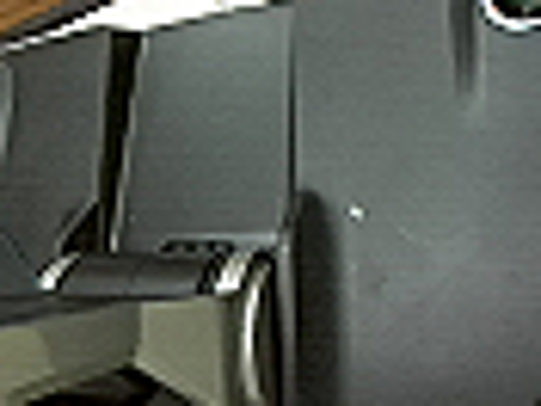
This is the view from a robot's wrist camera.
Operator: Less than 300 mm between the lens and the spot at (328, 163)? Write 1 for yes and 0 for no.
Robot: 0
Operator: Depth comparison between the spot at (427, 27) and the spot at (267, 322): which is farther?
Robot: the spot at (427, 27)
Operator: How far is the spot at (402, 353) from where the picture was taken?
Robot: 406 mm
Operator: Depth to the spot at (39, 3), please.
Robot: 940 mm
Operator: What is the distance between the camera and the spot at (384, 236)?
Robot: 422 mm
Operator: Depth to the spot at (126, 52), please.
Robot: 555 mm
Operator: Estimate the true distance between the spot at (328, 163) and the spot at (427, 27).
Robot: 129 mm
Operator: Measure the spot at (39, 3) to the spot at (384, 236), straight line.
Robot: 802 mm
